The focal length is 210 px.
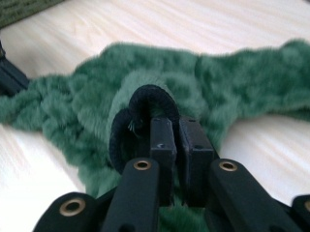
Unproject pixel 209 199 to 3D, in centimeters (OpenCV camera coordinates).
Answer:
(1.9, 2.9, 7.3)

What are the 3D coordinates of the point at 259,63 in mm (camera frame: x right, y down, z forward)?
(90, -46, 183)

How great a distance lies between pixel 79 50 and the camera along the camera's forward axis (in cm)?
26.3

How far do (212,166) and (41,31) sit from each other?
320 mm

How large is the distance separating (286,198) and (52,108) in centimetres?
19.9

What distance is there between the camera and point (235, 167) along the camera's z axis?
0.069 meters

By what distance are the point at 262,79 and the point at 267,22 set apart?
13.6 cm

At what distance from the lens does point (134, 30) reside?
0.280 metres

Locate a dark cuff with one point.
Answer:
(148, 103)

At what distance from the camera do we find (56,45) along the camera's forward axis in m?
0.274

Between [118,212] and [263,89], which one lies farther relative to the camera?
[263,89]

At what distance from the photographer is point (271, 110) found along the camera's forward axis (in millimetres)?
180

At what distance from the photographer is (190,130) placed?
3.42 inches

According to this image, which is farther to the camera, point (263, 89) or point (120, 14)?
point (120, 14)

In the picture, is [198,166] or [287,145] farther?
[287,145]

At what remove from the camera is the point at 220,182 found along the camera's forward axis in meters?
0.062

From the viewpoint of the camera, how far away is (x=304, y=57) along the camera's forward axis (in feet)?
0.572

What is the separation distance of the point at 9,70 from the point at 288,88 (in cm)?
25.0
